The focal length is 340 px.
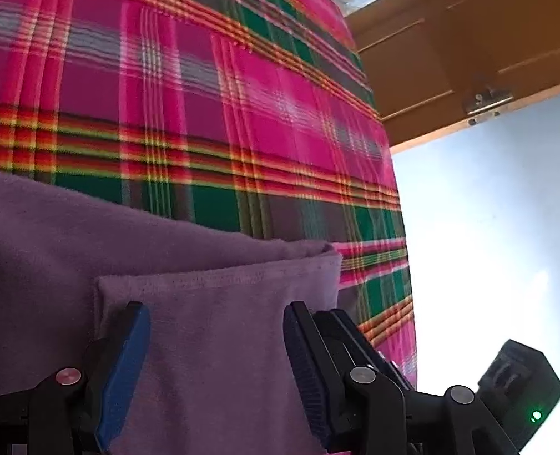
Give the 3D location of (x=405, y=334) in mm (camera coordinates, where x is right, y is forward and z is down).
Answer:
(159, 390, 130)

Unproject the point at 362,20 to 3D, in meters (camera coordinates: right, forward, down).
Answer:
(0.481, 1.542, -1.076)

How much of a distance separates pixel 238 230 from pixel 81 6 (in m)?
0.168

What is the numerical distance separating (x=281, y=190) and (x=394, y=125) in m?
1.049

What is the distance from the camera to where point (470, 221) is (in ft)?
3.876

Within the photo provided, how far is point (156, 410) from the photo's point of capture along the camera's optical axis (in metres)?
0.116

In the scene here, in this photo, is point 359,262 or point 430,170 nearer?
point 359,262

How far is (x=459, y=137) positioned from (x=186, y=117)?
1.370 m

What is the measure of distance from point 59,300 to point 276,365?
110mm

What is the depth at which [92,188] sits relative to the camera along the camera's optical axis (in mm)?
137

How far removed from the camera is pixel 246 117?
23.6 centimetres

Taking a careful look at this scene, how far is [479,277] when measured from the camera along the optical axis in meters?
1.129

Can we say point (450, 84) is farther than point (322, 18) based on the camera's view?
Yes

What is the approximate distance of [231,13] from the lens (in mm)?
259

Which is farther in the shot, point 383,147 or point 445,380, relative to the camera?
point 445,380

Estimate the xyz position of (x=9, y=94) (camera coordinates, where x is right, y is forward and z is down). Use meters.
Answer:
(-0.117, 0.108, -0.060)

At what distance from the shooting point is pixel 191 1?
22.0 cm

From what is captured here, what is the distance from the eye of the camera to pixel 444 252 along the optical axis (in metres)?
1.236

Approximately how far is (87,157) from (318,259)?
0.455ft

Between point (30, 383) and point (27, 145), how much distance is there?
9.8 centimetres

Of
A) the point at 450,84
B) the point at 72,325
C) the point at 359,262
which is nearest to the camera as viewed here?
the point at 72,325

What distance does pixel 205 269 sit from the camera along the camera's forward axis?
6.04 inches

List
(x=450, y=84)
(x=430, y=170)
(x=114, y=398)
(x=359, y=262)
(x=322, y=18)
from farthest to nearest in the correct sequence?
(x=430, y=170)
(x=450, y=84)
(x=322, y=18)
(x=359, y=262)
(x=114, y=398)
